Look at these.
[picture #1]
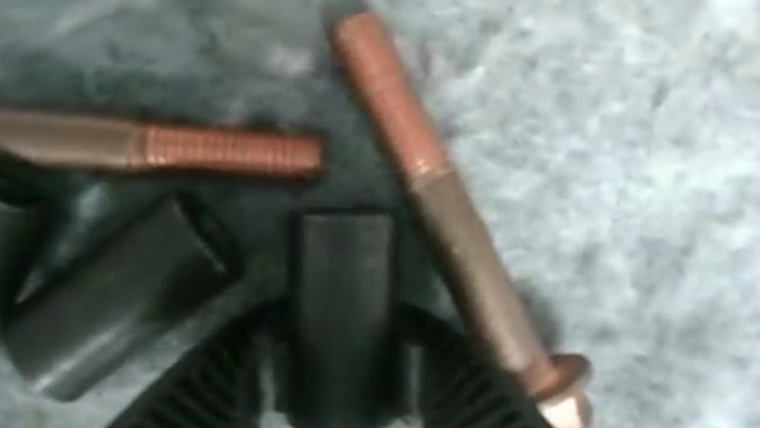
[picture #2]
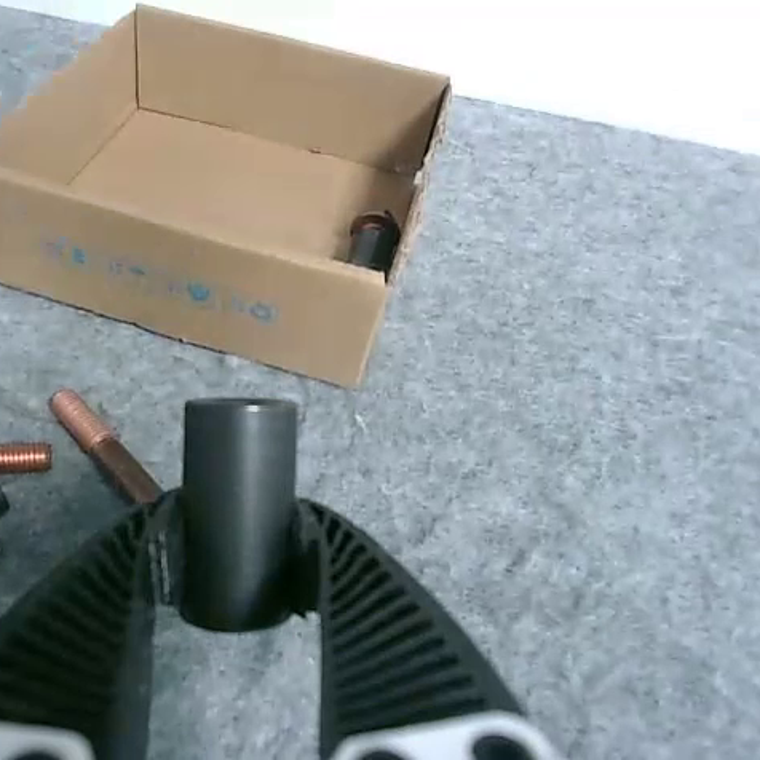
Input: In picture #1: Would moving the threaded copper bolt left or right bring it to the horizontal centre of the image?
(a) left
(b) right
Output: (a) left
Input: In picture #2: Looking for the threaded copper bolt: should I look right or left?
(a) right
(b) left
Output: (b) left
